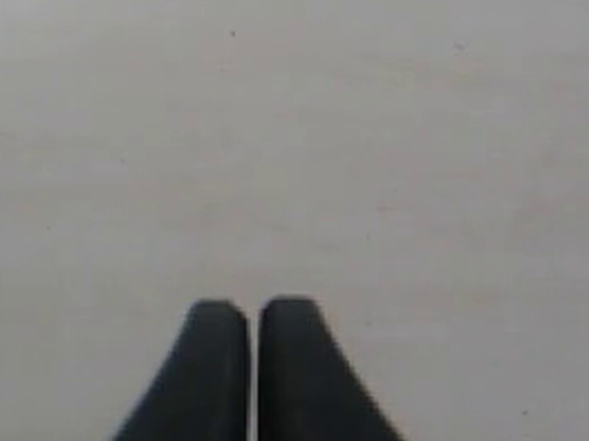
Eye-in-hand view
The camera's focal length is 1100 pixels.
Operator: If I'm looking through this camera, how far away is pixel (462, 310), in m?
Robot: 0.369
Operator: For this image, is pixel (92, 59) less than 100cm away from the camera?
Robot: yes
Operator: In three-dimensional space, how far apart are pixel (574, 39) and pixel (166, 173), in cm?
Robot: 20.3
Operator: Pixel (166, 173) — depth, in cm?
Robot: 41.8
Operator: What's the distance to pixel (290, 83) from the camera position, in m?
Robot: 0.464
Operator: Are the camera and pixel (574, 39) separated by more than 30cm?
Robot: yes
